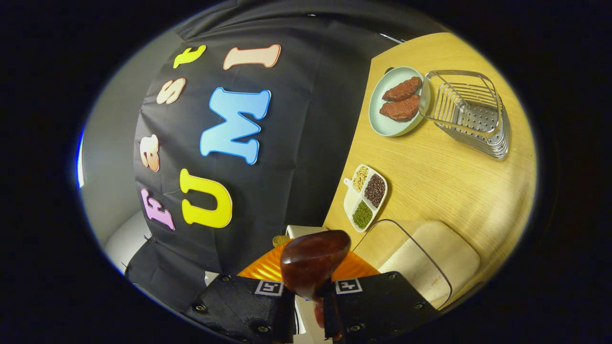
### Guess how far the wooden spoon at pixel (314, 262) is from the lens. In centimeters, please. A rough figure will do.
~6 centimeters

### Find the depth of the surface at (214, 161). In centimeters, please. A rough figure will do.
~58 centimeters

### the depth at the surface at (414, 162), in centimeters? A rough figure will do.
~23 centimeters

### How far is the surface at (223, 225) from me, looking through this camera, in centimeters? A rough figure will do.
~64 centimeters

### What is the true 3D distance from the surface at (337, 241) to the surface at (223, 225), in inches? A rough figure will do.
~30 inches

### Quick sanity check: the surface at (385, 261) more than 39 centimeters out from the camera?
No

